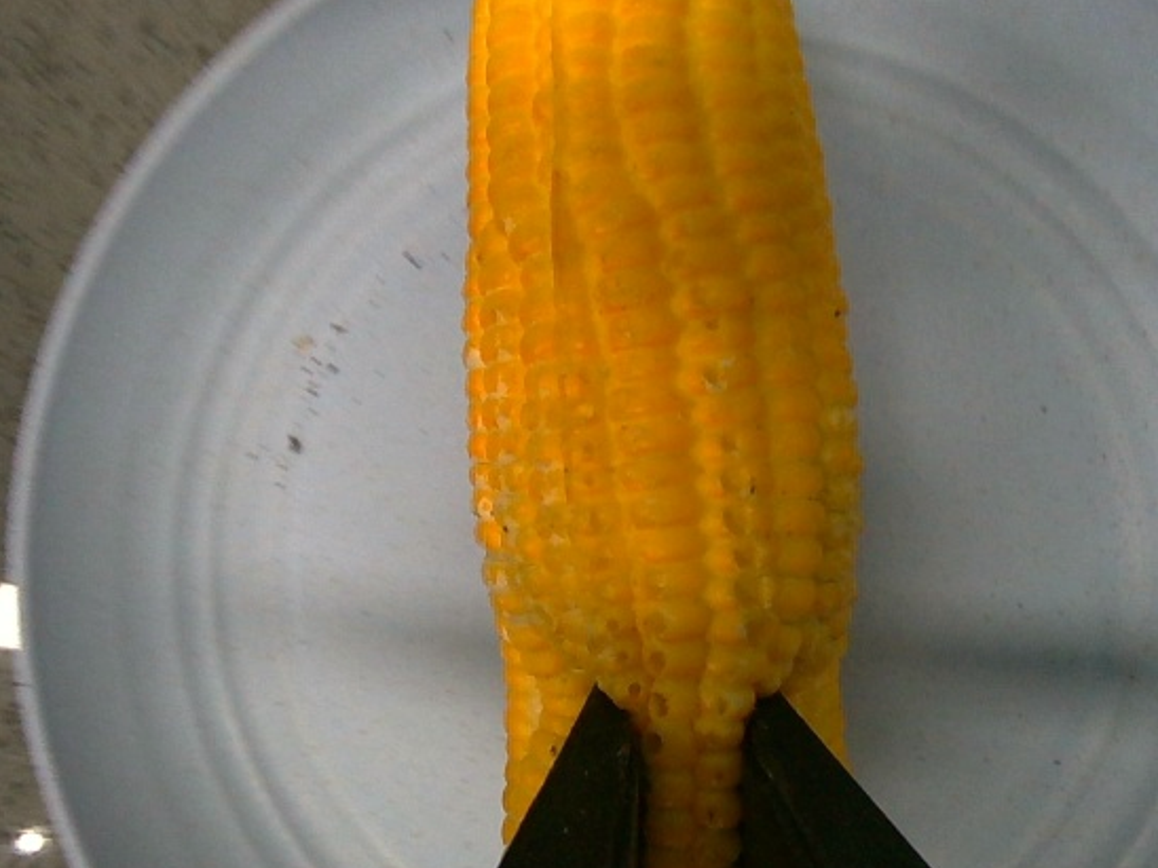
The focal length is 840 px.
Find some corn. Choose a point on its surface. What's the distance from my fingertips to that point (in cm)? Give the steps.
Where the fingertips would meet: at (654, 689), depth: about 10.0 cm
Corn: at (664, 459), depth: about 8.9 cm
Ahead = object depth - fingertip depth = 8.9 - 10.0 = -1.1 cm
Right of the fingertips: about 0.0 cm
Down from the fingertips: about -2.7 cm
Distance = sqrt(ahead^2 + right^2 + down^2) = sqrt((-1.1)^2 + 0.0^2 + (-2.7)^2) = 2.9 cm
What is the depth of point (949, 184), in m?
0.140
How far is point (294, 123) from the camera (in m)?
0.142
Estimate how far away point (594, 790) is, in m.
0.079
